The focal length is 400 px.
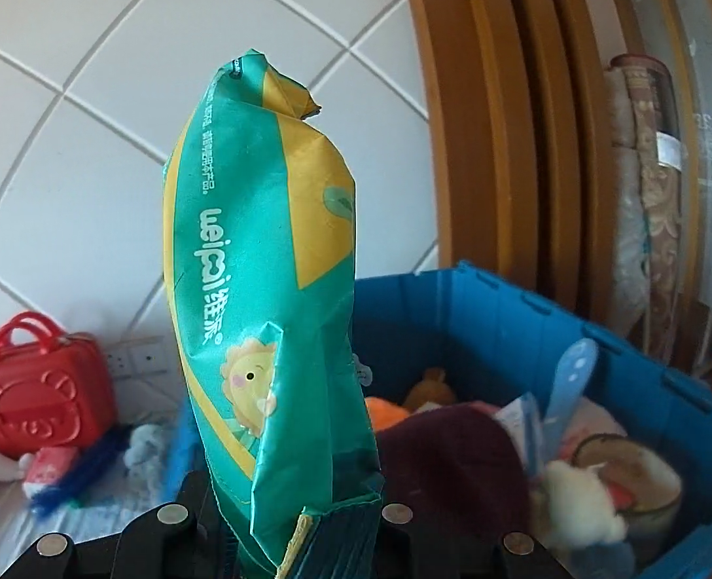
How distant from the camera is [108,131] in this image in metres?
0.644

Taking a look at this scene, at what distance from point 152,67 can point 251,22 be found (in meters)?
0.219

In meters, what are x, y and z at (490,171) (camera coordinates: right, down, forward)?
(0.284, -0.244, 0.781)

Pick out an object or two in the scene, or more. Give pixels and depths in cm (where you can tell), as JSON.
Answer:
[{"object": "green wipes pack", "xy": [269, 335], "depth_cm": 6.6}, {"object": "crate", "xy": [686, 407]}]

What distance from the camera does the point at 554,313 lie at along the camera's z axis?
43.1 centimetres

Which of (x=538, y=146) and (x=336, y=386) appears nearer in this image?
(x=336, y=386)

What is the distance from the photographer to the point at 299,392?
0.214ft

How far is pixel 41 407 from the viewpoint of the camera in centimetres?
55.4

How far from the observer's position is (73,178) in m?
0.641

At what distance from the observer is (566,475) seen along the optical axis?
0.190m

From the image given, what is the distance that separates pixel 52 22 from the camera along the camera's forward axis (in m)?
0.531

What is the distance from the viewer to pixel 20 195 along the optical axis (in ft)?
1.986

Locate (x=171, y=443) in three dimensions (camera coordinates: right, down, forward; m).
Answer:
(-0.308, 0.259, 0.595)

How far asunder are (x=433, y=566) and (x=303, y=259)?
61mm

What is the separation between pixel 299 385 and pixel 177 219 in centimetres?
4.0

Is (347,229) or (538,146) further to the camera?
(538,146)

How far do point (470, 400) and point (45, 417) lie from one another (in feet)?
2.518

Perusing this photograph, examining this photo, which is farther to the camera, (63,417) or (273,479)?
(63,417)
